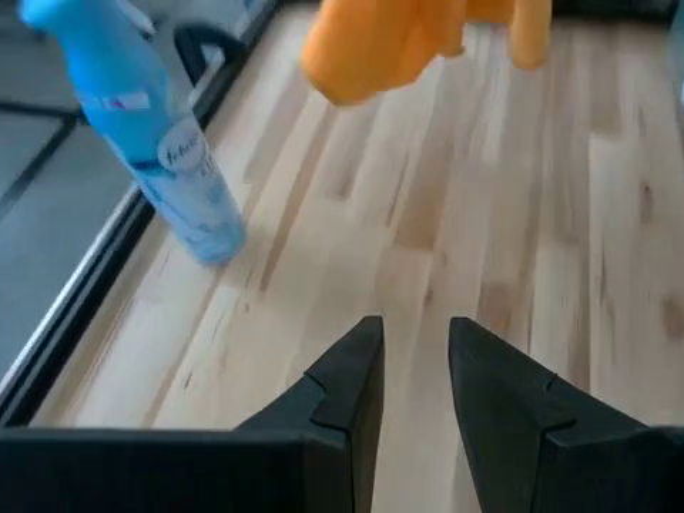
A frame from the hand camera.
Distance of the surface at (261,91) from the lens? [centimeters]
approx. 56.0 cm
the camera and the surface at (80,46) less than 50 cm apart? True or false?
true
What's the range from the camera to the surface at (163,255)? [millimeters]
approx. 443 mm
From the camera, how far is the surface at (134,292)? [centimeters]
approx. 42.4 cm
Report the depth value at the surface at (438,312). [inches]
approx. 14.7 in
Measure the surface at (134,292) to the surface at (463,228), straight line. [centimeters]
approx. 30.0 cm
